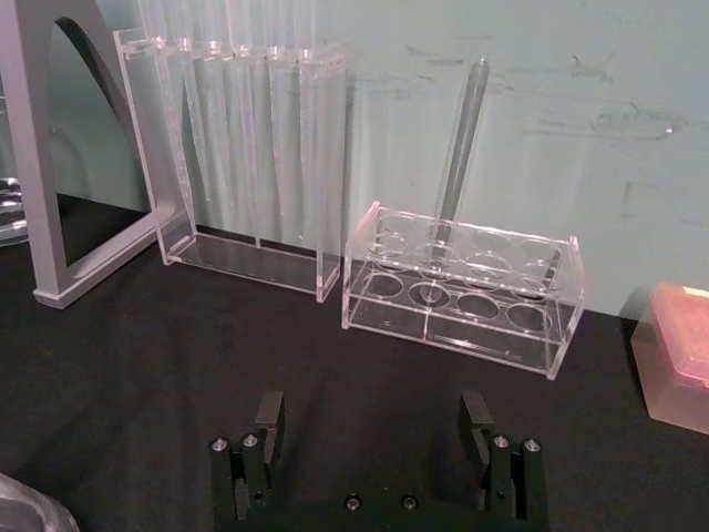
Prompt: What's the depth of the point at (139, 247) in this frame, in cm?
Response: roughly 39.6 cm

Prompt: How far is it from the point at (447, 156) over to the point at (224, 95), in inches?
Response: roughly 7.3 in

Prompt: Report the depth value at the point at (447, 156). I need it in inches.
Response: roughly 13.1 in

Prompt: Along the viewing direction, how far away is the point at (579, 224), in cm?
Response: roughly 32.8 cm

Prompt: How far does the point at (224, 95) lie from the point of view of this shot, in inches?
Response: roughly 13.8 in

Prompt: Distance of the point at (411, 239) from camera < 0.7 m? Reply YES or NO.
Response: YES

